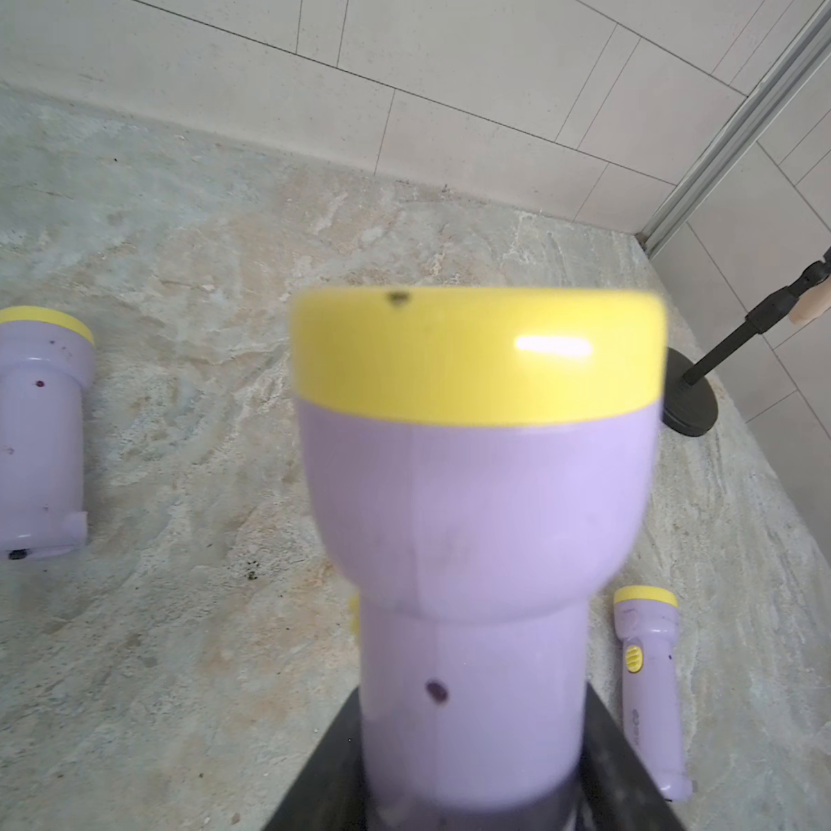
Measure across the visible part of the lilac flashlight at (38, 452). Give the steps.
Real size ≈ 12.5 cm
Edge pixels: (38, 307), (38, 557)
Size in pixels = 557 - 307 = 250 px
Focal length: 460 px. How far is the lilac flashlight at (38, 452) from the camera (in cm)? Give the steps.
Distance from the camera = focal length × real size / size in pixels = 460 × 12.5 / 250 = 23.0 cm
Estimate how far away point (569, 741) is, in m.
0.073
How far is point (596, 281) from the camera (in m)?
0.599
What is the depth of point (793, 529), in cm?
52.3
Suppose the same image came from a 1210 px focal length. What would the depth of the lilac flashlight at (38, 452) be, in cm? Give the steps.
Distance from the camera = focal length × real size / size in pixels = 1210 × 12.5 / 250 = 60.5 cm
